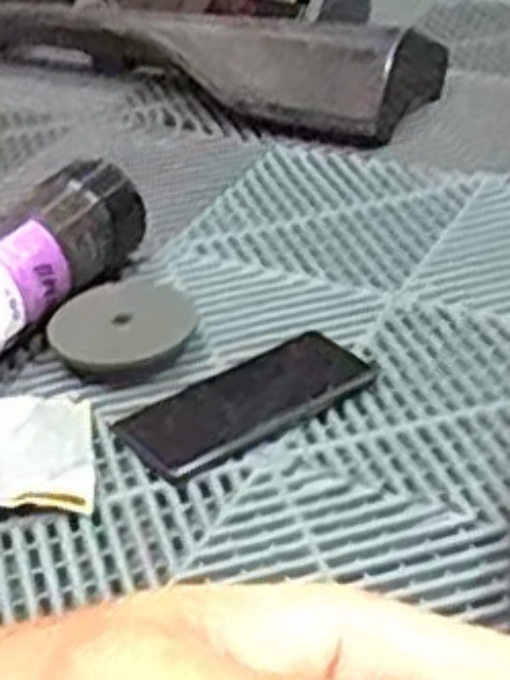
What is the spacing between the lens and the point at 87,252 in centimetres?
86.6

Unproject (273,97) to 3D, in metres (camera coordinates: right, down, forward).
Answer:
(0.017, -0.225, 1.146)

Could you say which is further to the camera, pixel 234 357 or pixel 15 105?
pixel 15 105

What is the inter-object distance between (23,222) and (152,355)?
128mm

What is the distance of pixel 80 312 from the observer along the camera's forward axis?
0.833 m

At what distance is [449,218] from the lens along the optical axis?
0.979 meters

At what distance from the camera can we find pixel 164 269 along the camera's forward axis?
36.30 inches

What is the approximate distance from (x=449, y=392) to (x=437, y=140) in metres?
0.383

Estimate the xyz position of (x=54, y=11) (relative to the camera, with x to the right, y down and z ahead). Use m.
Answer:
(-0.213, -0.348, 1.297)

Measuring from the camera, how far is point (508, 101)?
1132mm

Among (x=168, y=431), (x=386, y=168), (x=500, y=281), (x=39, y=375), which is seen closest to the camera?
(x=168, y=431)

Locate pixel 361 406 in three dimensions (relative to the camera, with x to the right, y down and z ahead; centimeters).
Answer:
(6.6, 4.1, 76.9)

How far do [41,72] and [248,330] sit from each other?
1.750ft

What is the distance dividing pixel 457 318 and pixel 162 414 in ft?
0.734

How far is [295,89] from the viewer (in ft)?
3.726

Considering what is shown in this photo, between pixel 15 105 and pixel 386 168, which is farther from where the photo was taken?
pixel 15 105

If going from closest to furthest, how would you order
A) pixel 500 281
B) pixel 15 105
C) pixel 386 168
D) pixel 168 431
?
pixel 168 431 < pixel 500 281 < pixel 386 168 < pixel 15 105

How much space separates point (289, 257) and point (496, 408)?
0.245 metres

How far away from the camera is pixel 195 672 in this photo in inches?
6.69

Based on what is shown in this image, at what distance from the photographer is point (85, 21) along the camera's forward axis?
49.89 inches

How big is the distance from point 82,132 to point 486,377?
0.535m

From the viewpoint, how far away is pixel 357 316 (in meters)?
0.860
